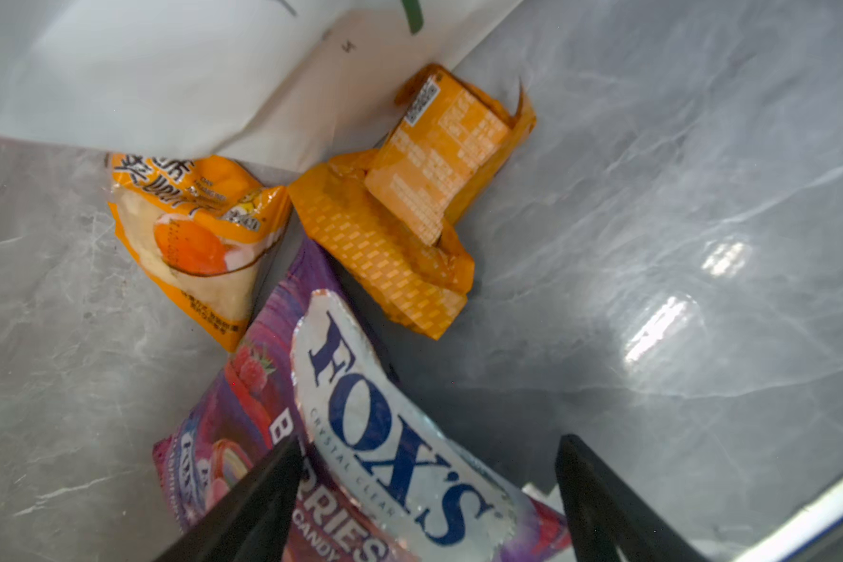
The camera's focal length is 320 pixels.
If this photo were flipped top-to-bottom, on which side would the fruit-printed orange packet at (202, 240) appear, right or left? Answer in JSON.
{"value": "left"}
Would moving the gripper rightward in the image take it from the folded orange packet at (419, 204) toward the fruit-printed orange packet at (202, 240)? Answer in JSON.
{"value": "no"}
